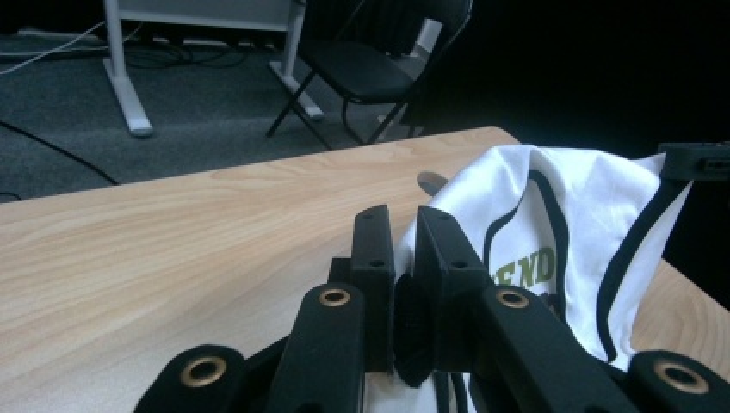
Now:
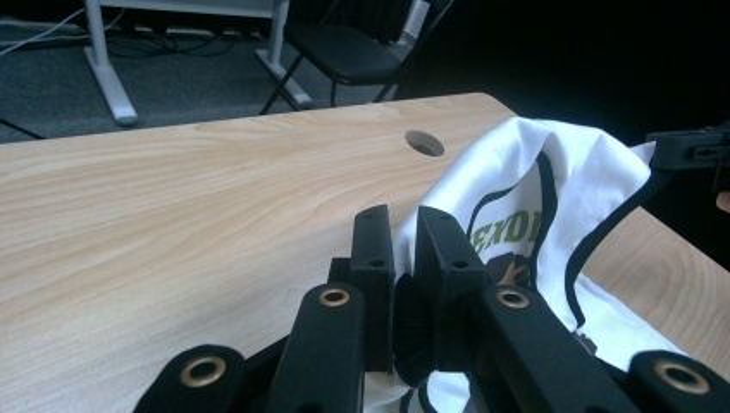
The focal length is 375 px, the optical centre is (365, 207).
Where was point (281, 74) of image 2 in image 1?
[294, 88]
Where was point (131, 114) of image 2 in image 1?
[146, 126]
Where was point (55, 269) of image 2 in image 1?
[75, 336]
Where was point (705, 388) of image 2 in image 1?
on the gripper
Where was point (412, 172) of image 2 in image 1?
hidden
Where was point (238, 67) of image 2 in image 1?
[251, 79]
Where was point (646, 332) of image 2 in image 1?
hidden
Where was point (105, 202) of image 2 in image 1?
[124, 260]
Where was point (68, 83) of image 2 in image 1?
[86, 94]
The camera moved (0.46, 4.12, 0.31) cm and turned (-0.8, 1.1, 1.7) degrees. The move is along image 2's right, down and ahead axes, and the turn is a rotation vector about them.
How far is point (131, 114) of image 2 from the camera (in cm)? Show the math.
Same point in image 1: (146, 126)
Lens distortion: small
Corrected for the turn = (146, 126) rotated by (0.8, -1.1, -1.7) degrees = (133, 126)
Shift in y = 126 − 114 = 12 px
Pixels from centre = 126 − 207 = -81 px
Depth = (focal length × move down − pixels from centre × move ahead) ÷ shift = (375 × 4.12 − (-81) × 0.31) ÷ 12 = (1545 − (-25.11)) ÷ 12 = 1570.11 ÷ 12 = 130.8 cm
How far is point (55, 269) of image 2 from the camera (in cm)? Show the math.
Same point in image 1: (75, 336)
Lens distortion: small
Corrected for the turn = (75, 336) rotated by (0.8, -1.1, -1.7) degrees = (69, 341)
Shift in y = 341 − 269 = 72 px
Pixels from centre = 341 − 207 = 134 px
Depth = (focal length × move down − pixels from centre × move ahead) ÷ shift = (375 × 4.12 − 134 × 0.31) ÷ 72 = (1545 − 41.54) ÷ 72 = 1503.46 ÷ 72 = 20.9 cm
